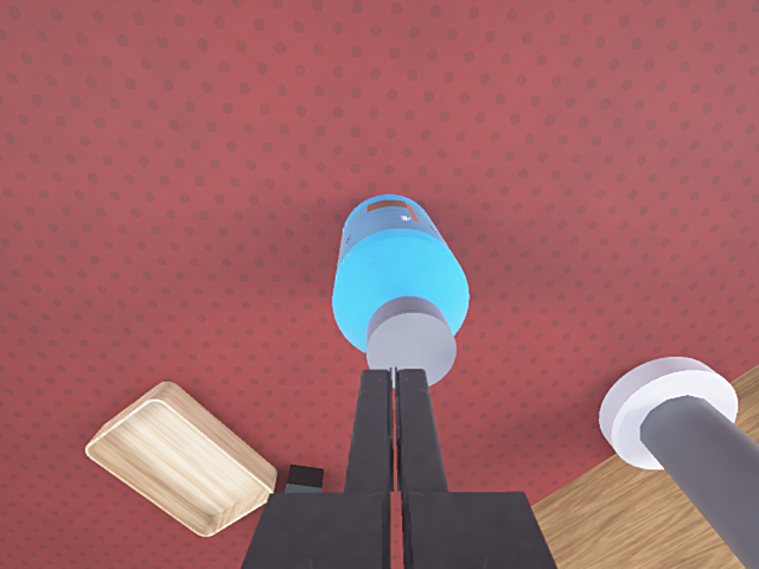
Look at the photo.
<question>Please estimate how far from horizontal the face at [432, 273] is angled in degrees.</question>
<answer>58</answer>
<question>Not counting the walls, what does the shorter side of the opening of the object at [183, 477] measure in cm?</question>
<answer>7</answer>
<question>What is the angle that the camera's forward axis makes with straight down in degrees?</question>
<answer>23</answer>
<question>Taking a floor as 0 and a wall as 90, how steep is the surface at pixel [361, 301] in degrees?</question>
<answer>58</answer>
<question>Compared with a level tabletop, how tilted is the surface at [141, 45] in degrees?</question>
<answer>0</answer>
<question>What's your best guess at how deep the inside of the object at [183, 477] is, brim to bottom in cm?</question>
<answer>2</answer>
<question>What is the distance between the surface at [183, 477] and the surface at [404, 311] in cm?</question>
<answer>28</answer>
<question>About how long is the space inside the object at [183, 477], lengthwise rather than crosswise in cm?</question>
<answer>11</answer>
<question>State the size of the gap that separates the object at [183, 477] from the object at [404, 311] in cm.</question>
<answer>15</answer>
